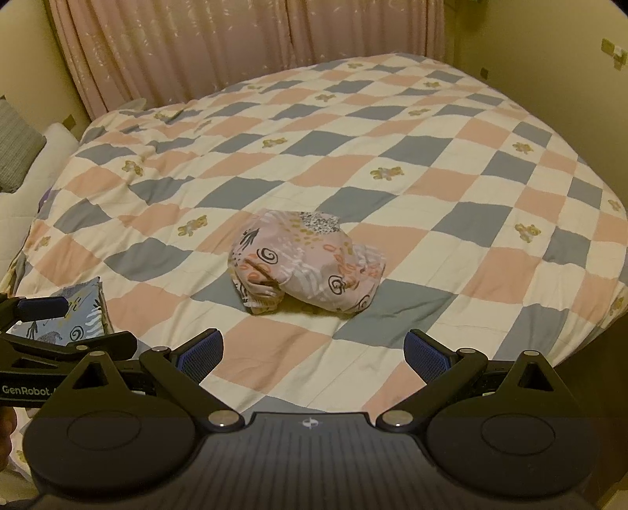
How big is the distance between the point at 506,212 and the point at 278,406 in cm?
60.0

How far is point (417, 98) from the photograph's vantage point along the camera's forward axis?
0.92 meters

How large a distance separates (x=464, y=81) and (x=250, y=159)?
1.08 meters

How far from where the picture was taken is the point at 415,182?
0.64 m

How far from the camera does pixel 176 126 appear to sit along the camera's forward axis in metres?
1.00

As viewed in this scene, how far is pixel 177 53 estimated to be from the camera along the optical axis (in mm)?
1349

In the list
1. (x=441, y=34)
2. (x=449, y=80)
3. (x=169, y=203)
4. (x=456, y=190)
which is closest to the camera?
(x=456, y=190)

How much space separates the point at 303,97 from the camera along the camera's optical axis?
3.308ft

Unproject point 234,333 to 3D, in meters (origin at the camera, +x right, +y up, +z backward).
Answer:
(-0.124, -0.116, -0.456)

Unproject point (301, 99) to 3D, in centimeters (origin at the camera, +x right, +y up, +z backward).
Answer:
(-3.6, 63.2, -100.2)

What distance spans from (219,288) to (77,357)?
16.28 inches

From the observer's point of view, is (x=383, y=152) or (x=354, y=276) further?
(x=383, y=152)

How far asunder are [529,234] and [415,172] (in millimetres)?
315

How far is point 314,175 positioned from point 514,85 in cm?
210.6

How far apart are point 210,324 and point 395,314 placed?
308 mm

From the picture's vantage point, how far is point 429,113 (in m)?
0.80

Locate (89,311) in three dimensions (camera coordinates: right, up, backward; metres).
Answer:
(-0.398, -0.087, -0.408)

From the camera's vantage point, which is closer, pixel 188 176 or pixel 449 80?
pixel 188 176

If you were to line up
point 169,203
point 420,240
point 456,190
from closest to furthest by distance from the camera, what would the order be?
point 420,240 → point 456,190 → point 169,203

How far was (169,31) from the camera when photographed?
1.21 metres

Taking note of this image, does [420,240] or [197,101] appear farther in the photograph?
[197,101]

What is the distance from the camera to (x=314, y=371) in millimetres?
423

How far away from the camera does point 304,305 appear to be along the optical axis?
481mm
